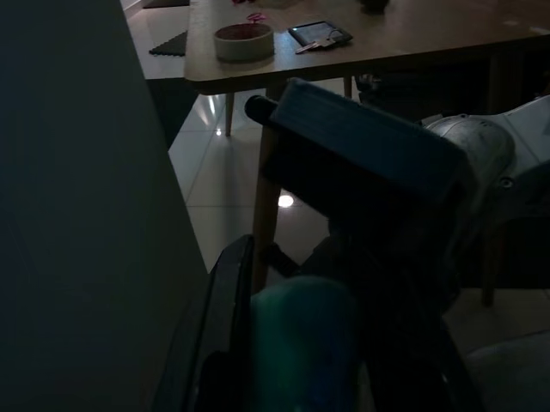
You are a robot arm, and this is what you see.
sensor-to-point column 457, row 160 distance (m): 0.083
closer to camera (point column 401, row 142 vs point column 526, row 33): point column 401, row 142
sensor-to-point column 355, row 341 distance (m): 0.083
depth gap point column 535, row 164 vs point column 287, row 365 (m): 0.104
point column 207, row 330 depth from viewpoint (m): 0.069
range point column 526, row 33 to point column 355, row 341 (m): 0.589
